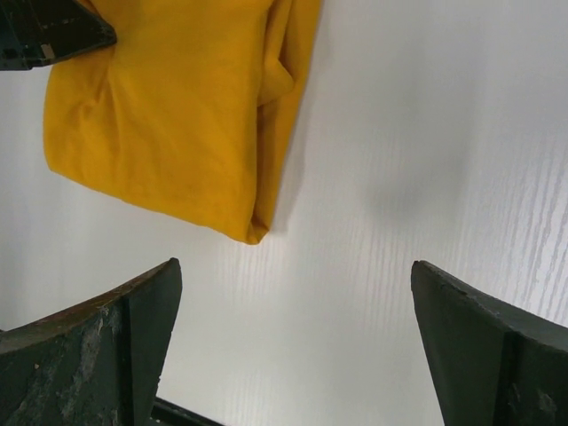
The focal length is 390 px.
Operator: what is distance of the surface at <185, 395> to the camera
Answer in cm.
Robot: 38.3
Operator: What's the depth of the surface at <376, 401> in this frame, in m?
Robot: 0.293
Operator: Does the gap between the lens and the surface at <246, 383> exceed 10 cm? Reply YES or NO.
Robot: YES
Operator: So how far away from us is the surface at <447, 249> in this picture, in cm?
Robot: 25.3
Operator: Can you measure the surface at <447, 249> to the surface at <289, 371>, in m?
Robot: 0.168
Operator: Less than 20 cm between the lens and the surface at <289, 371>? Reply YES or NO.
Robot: NO
